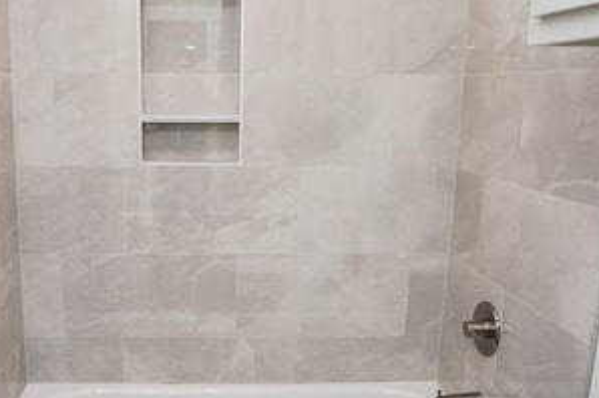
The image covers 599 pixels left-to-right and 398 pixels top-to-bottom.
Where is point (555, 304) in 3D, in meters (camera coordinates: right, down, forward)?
(0.61, 0.27, 1.47)

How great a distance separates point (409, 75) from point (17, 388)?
175 centimetres

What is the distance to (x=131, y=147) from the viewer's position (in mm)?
1822

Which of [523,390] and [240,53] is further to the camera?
[240,53]

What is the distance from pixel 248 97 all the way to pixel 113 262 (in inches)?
29.7

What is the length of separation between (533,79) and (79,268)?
153 centimetres

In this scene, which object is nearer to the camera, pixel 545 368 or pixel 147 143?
pixel 545 368

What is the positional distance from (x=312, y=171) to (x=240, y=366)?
0.78 meters

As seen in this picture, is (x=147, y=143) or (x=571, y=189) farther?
(x=147, y=143)

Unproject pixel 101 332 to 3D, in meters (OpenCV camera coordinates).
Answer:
(-0.74, 0.50, 1.89)

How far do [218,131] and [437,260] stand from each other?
36.4 inches

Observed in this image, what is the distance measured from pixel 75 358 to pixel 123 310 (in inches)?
10.5

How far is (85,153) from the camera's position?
5.88ft

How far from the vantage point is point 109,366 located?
191 cm

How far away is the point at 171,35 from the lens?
1888 millimetres

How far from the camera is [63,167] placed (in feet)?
5.85

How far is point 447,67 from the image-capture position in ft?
6.53

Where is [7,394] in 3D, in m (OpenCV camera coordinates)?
(-0.97, 0.65, 1.62)

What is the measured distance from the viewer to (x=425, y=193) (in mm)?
2038

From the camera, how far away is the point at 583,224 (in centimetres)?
138

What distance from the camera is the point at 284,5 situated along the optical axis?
1.86 metres
